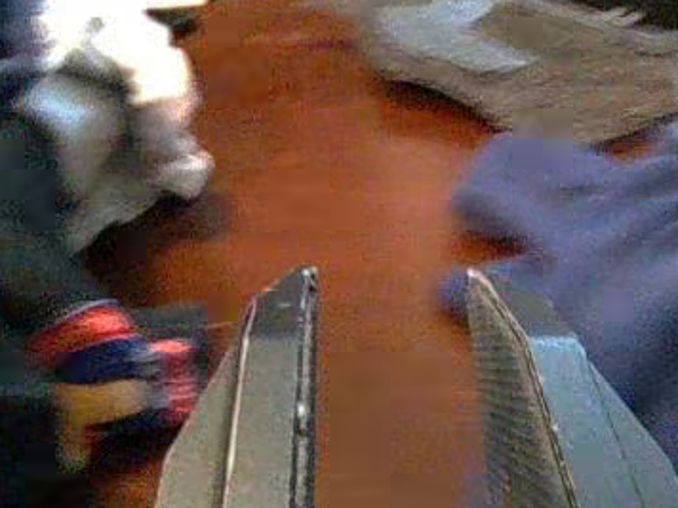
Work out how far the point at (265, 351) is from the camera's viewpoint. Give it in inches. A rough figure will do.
The depth is 3 in.
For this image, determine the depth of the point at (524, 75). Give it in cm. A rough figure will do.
Estimated at 40 cm.
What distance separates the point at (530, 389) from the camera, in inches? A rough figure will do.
I'd estimate 3 in.
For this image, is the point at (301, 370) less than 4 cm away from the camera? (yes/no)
No
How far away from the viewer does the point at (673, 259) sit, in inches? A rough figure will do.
About 8 in from the camera.
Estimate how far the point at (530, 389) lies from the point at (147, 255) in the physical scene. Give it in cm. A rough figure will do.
Estimated: 28 cm.
